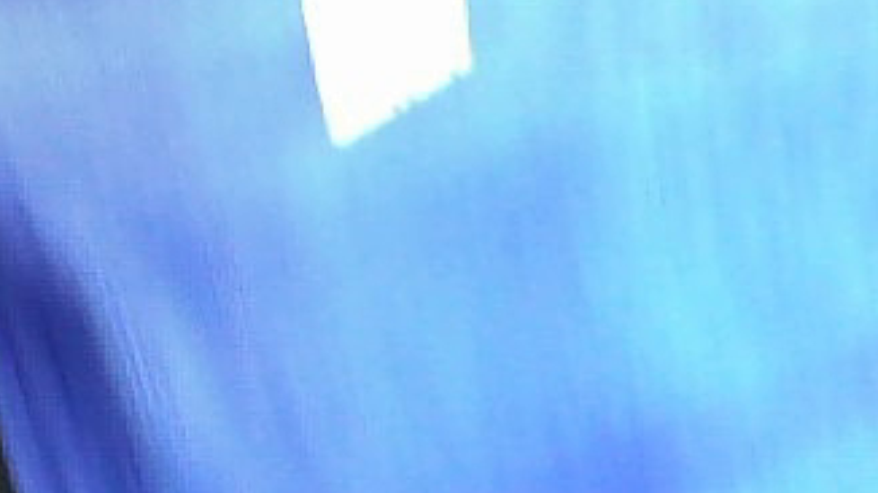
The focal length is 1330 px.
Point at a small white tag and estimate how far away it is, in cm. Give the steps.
Position in the image: (381, 20)
Edges: (304, 26), (464, 1)
Apparent span = sqrt((464 - 304)^2 + (26 - 1)^2) = 162 px
Actual span: about 2.7 cm
Distance = focal length * actual span / apparent span = 1330 * 2.7 / 162 = 22.2 cm
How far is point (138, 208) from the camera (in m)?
0.192
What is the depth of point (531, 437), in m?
0.211
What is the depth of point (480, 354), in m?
0.210
